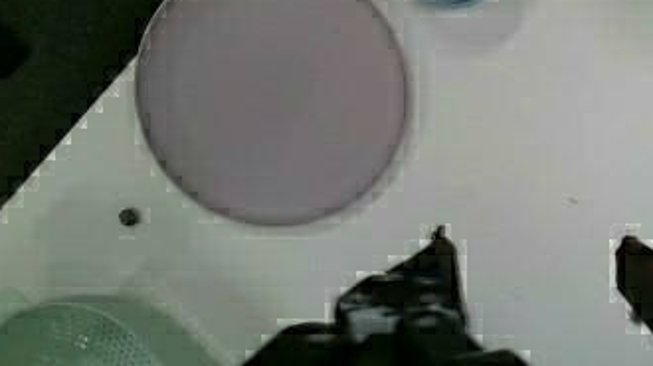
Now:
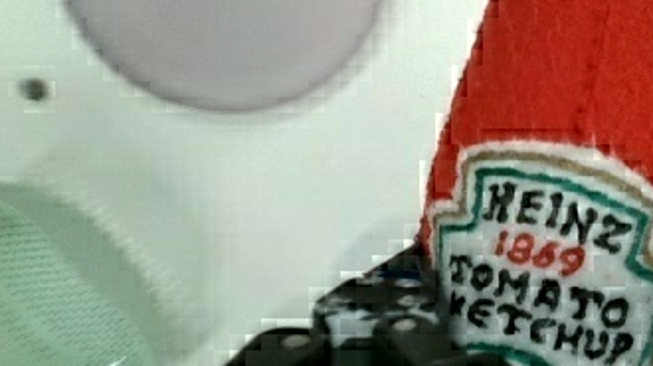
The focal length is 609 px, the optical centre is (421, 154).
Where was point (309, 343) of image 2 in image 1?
on the gripper
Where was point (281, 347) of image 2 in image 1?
on the gripper
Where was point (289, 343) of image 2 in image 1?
on the gripper
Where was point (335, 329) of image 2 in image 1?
on the gripper
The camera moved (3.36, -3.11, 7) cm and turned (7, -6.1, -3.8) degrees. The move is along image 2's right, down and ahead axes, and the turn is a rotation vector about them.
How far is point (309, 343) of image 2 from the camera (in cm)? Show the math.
In image 1: it moves with the camera, so can't triangulate
Depth by eye ≈ 10.1 cm
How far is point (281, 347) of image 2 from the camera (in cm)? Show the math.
In image 1: it moves with the camera, so can't triangulate
Depth by eye ≈ 10.1 cm
